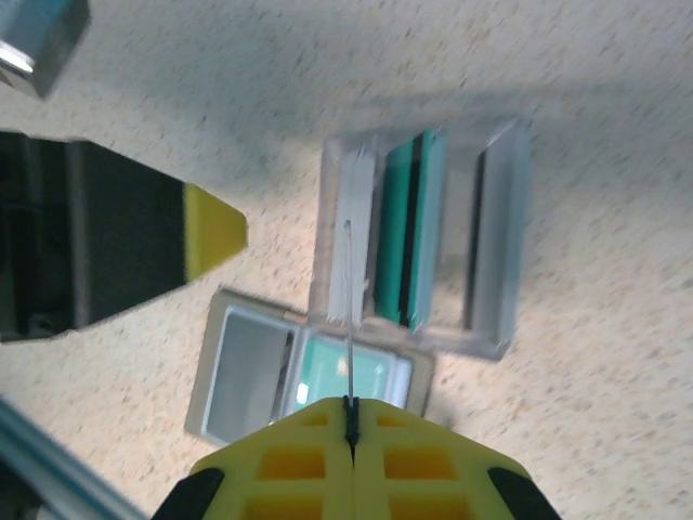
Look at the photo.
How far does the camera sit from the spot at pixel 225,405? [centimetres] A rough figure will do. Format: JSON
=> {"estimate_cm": 30}
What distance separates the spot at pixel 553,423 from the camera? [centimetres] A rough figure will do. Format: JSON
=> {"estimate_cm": 22}
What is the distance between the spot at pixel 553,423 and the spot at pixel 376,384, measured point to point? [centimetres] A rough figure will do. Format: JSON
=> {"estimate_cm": 10}
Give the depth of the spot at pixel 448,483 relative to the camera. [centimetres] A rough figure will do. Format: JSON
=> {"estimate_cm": 6}
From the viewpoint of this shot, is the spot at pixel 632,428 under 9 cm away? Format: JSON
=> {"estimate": false}
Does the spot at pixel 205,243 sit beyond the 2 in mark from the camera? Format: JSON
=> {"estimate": true}
